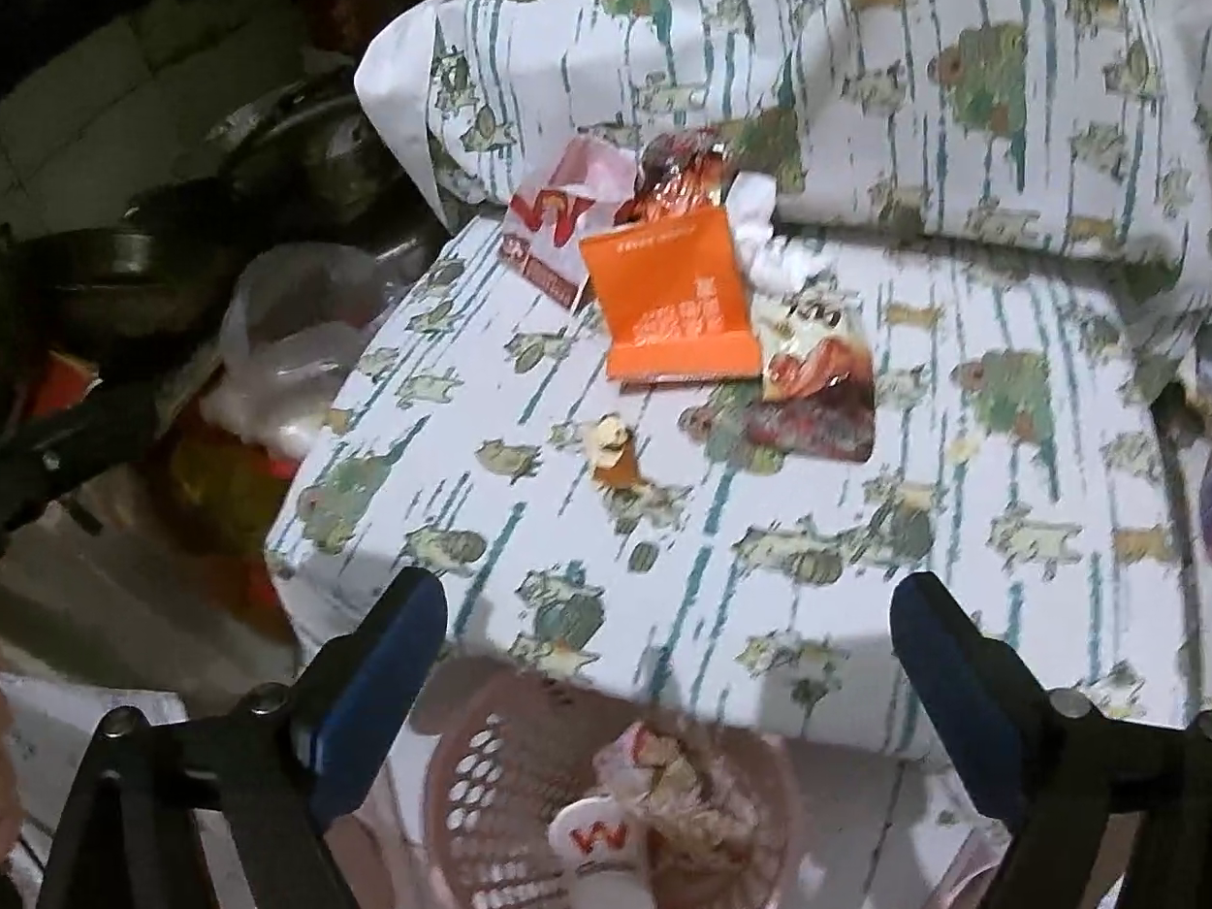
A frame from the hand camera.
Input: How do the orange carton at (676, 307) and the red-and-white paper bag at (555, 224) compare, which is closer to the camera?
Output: That's the orange carton.
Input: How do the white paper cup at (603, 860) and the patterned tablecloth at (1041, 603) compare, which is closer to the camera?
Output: That's the patterned tablecloth.
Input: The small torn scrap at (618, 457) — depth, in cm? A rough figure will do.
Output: 32 cm from the camera.
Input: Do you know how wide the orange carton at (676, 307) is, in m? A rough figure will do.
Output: The orange carton at (676, 307): about 0.09 m.
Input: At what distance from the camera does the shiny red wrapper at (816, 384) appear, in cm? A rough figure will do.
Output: Estimated at 33 cm.
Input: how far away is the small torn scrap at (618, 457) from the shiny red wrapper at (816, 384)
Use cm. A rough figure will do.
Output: 12 cm or so.
